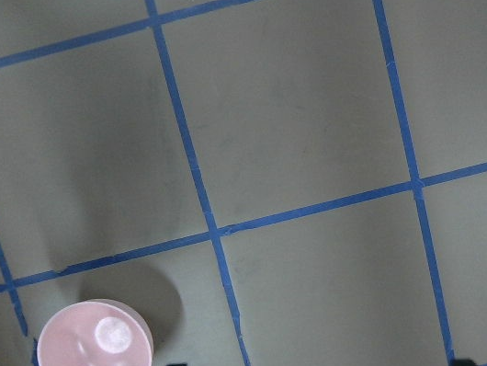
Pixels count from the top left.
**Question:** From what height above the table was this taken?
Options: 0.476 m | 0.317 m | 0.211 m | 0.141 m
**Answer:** 0.476 m

